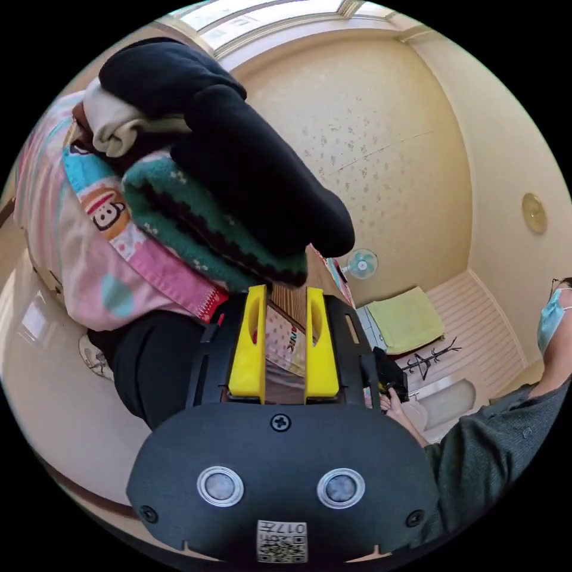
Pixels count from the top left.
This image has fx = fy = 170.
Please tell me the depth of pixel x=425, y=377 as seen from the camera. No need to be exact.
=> It's 189 centimetres away.
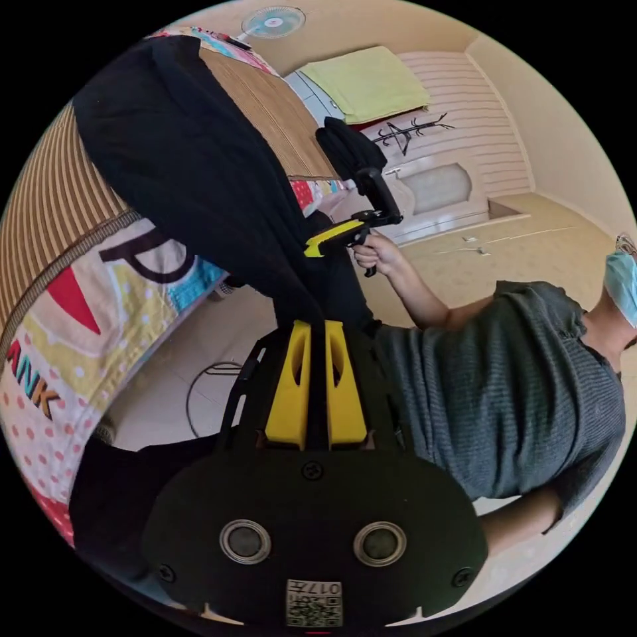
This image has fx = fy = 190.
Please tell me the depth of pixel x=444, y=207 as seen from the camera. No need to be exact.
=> It's 192 centimetres away.
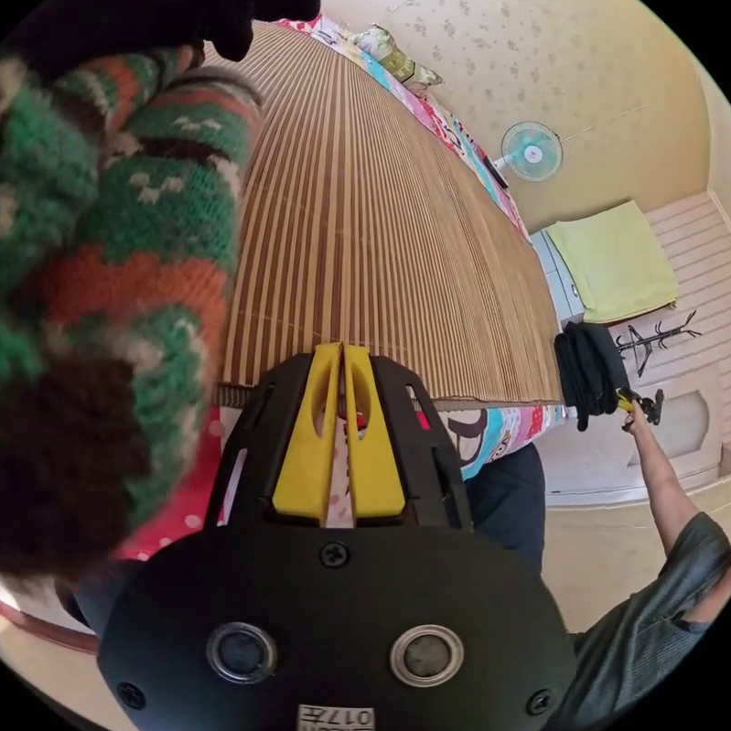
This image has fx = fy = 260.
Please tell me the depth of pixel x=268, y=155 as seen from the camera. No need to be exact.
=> It's 18 centimetres away.
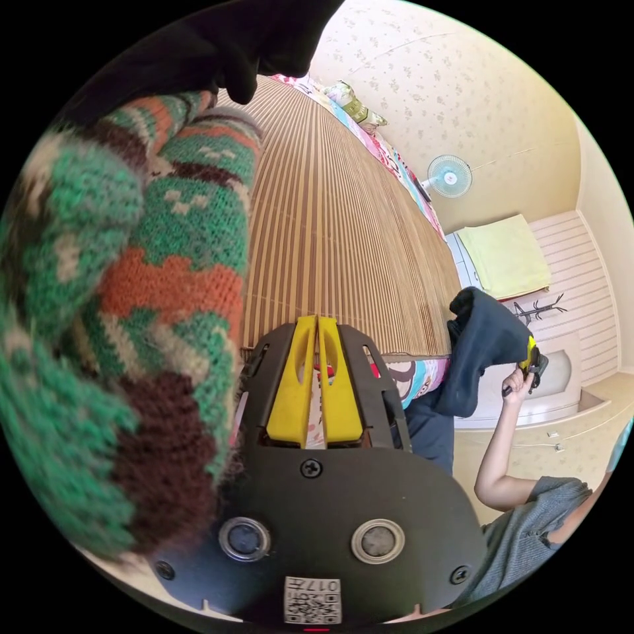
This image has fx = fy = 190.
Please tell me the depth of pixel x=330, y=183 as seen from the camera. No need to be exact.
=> It's 29 centimetres away.
